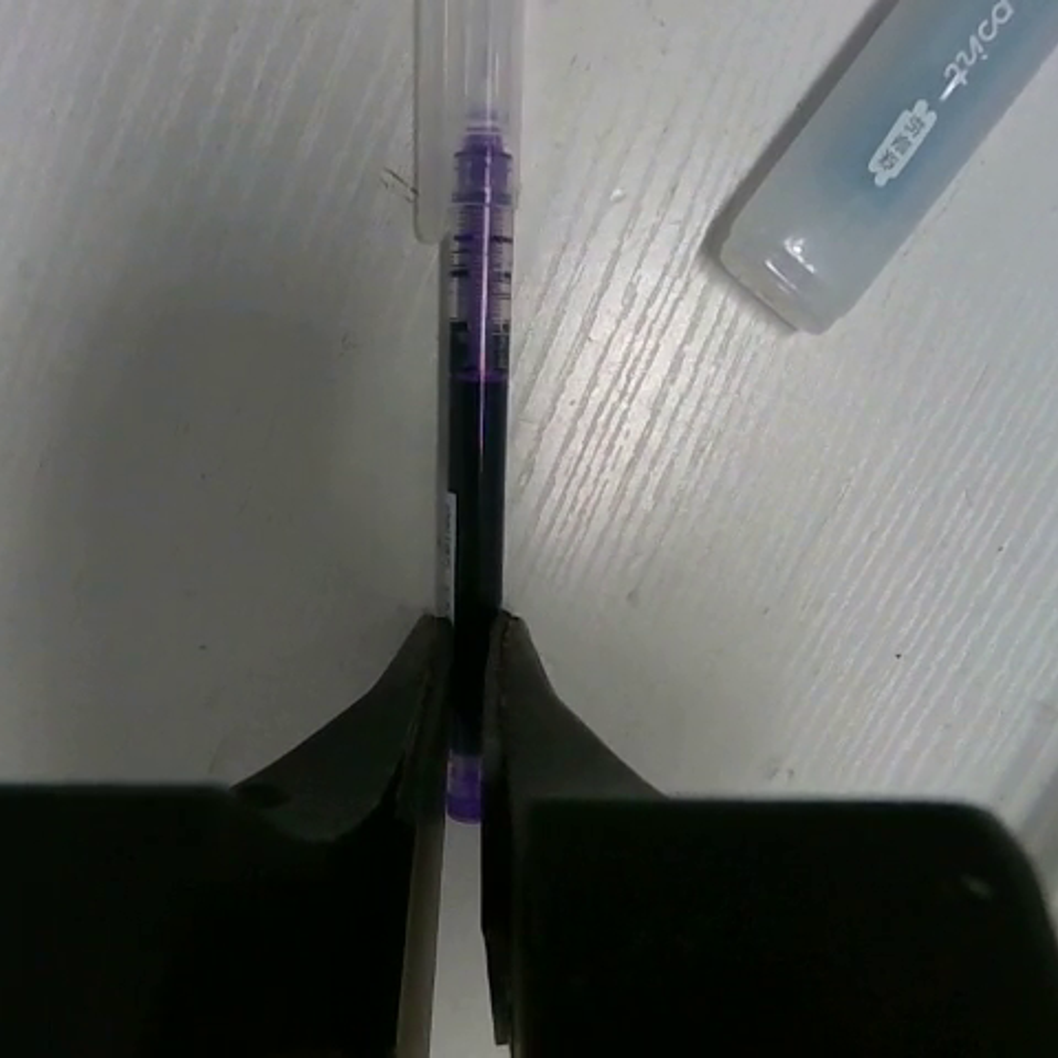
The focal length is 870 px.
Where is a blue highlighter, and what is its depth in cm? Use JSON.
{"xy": [898, 155], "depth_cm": 12.7}
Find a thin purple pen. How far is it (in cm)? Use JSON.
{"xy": [474, 419], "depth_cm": 13.8}
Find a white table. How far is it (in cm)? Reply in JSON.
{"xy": [71, 331], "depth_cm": 13.4}
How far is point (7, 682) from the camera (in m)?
0.146
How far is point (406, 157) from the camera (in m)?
0.133
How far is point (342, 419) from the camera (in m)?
0.141
